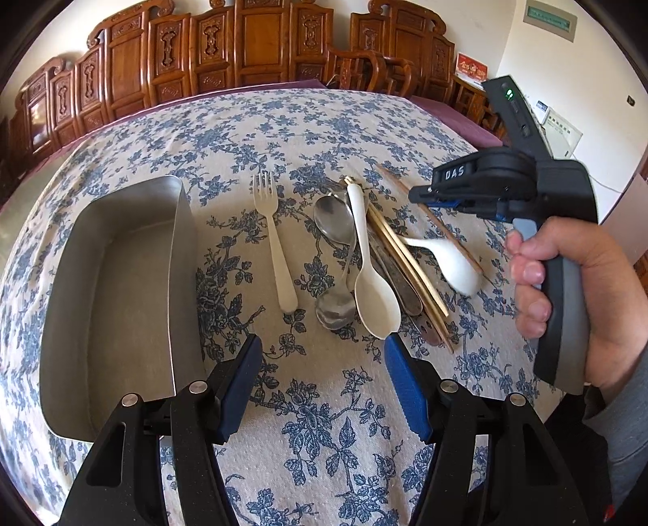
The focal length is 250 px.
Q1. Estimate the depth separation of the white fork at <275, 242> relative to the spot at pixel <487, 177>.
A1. 3.5 inches

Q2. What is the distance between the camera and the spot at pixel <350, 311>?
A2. 7.1 inches

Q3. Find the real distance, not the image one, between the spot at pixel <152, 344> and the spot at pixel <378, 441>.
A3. 6.8 inches

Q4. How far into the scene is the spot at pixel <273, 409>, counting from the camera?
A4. 5.5 inches

